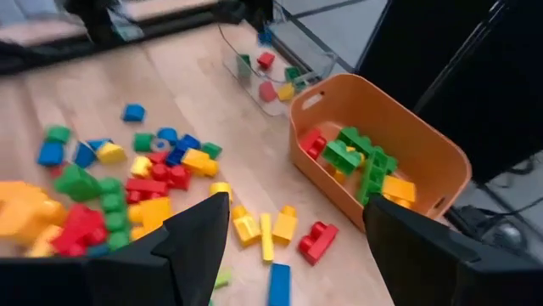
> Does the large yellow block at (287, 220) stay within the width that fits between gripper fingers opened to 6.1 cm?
yes
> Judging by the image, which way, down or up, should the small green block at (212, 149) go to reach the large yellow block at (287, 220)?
down
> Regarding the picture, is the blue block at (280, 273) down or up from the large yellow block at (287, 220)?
down
